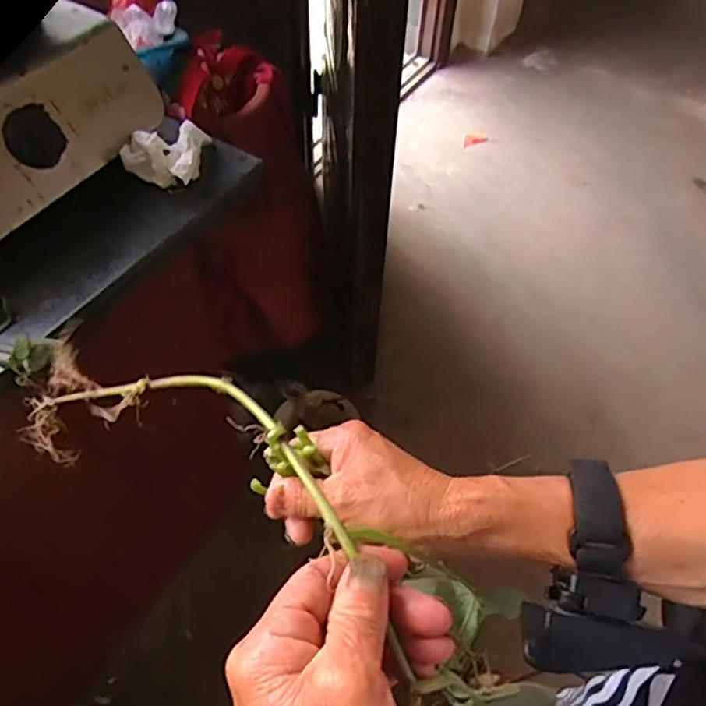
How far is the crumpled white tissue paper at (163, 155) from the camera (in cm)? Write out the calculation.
Edge pixels: (119, 153), (201, 153)
True span ≈ 8.8 cm
Apparent span = 201 - 119 = 82 px
Focal length ≈ 620 px
Distance from the camera = focal length · true span / apparent span = 620 · 8.8 / 82 = 66.5 cm
